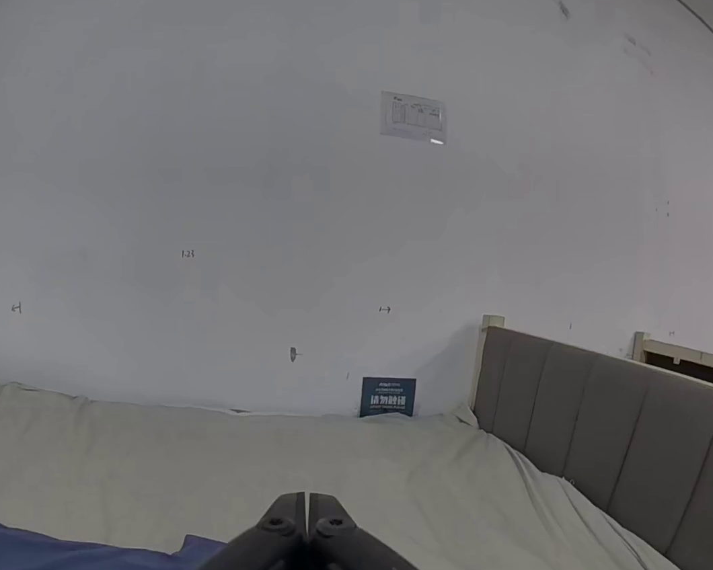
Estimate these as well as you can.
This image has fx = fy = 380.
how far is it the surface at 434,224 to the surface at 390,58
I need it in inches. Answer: 23.5
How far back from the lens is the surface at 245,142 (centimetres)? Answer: 109.8
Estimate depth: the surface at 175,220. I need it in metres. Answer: 1.061
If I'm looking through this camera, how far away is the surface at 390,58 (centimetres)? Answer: 117.9
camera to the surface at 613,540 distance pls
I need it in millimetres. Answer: 426
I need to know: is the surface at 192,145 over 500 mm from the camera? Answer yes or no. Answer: Yes.
